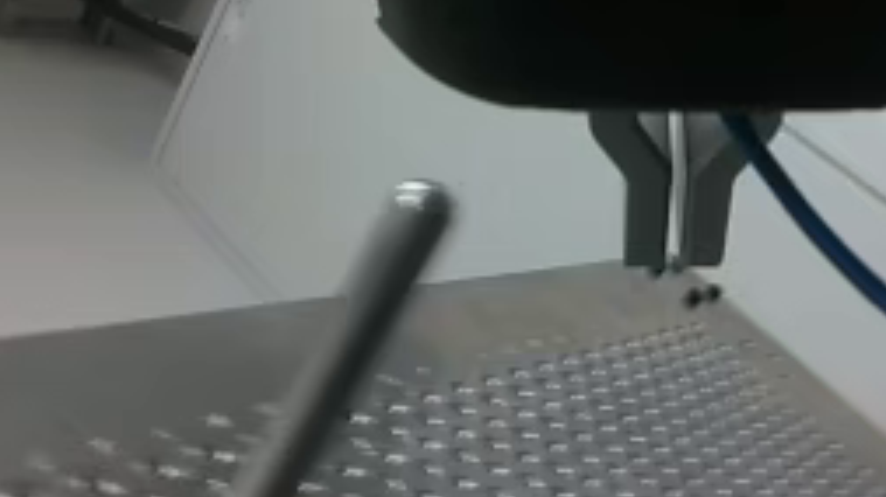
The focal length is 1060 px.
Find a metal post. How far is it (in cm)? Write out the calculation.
Location: (418, 218)
Edges: (304, 371), (356, 400)
Size in pixels = √((356 - 304)² + (400 - 371)²) = 60 px
Real size ≈ 1.1 cm
Depth = focal length × real size / size in pixels = 1060 × 1.1 / 60 = 19.4 cm
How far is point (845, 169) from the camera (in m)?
1.104
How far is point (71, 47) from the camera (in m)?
1.899
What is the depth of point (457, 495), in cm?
37.5
